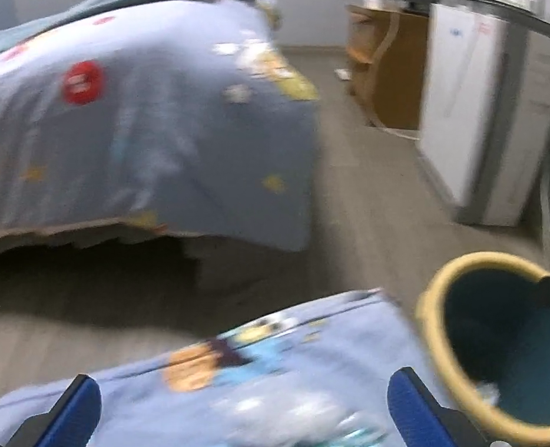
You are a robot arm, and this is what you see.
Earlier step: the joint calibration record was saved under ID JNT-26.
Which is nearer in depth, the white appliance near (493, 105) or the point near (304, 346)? The point near (304, 346).
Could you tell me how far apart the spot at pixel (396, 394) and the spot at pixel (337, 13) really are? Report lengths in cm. 310.7 centimeters.
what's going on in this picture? It's a slightly blurry wrist-camera view of a room, with two gripper tips over blue patterned fabric and a draped bed further back.
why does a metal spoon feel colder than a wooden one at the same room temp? Metal conducts heat away from your hand faster than wood does.
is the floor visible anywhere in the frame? Yes, a greyish-brown floor is visible.
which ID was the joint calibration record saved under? It was saved under JNT-26.
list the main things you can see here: Blue patterned fabric in the foreground and over a bed, a bin with a yellow rim, a white cabinet-like unit, a brown wooden piece of furniture and two dark gripper tips.
